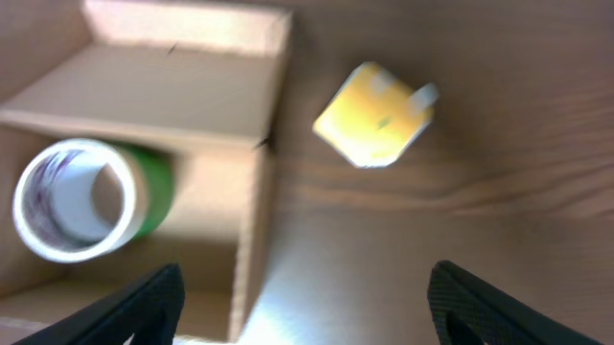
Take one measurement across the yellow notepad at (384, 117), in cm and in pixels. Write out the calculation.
Actual size ~ 8.5 cm
Edges: (342, 86), (413, 139)
Apparent size = sqrt((413 - 342)**2 + (139 - 86)**2) = 89 px
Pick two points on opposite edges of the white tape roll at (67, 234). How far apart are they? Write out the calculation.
Actual size ~ 9.1 cm
Edges: (65, 141), (94, 256)
Apparent size = sqrt((94 - 65)**2 + (256 - 141)**2) = 119 px
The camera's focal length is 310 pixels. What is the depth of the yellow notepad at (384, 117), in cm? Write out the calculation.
Distance = focal length * actual size / apparent size = 310 * 8.5 / 89 = 29.6 cm
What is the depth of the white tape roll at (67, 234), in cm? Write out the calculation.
Distance = focal length * actual size / apparent size = 310 * 9.1 / 119 = 23.7 cm
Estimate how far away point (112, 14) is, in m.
0.289
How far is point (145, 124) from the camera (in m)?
0.221
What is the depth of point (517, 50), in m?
0.319
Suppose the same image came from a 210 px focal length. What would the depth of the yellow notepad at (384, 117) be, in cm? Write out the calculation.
Distance = focal length * actual size / apparent size = 210 * 8.5 / 89 = 20.1 cm
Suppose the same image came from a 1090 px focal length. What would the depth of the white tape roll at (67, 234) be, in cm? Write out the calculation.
Distance = focal length * actual size / apparent size = 1090 * 9.1 / 119 = 83.4 cm
